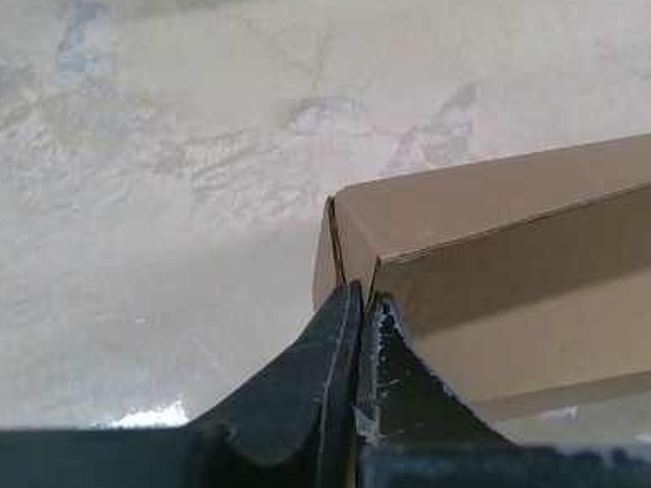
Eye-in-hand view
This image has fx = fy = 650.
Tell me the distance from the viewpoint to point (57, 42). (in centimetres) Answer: 40.5 centimetres
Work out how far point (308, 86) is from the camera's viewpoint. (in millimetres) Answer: 399 millimetres
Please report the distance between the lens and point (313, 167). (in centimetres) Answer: 38.1 centimetres
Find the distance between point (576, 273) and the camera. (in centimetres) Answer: 16.8 centimetres
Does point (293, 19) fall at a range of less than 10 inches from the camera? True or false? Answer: false
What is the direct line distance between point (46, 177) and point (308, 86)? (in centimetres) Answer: 15.7 centimetres
